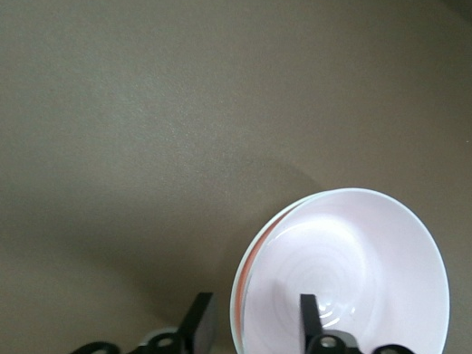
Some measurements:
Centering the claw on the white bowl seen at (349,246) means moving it 5.4 cm to the right and 1.6 cm up.
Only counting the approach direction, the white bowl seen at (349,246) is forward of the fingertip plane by 5.6 cm.
